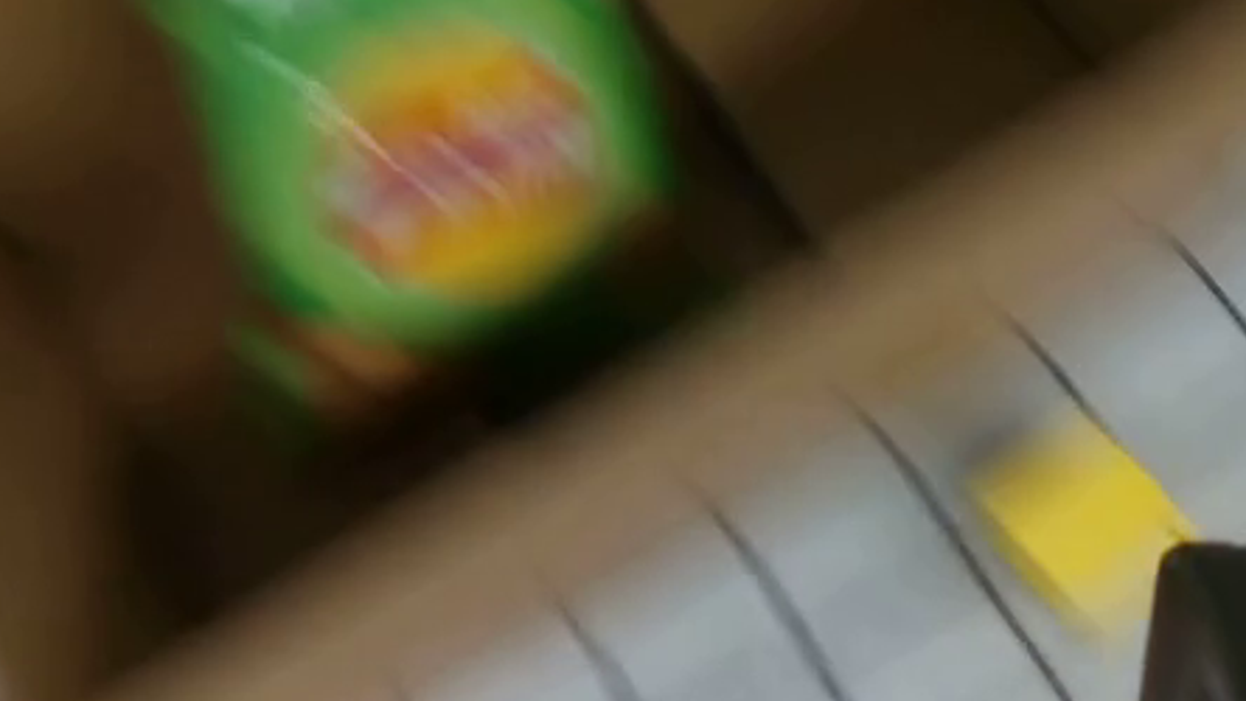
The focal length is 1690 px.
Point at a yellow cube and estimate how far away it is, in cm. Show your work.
Location: (1081, 511)
Endpoints: (1025, 579), (1140, 464)
Size in the image = sqrt((1140 - 1025)**2 + (579 - 464)**2) = 163 px
Real size ~ 4.1 cm
Distance from the camera = focal length * real size / size in the image = 1690 * 4.1 / 163 = 42.5 cm
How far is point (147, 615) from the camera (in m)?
0.45
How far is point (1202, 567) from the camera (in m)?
0.11
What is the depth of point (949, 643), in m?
0.46
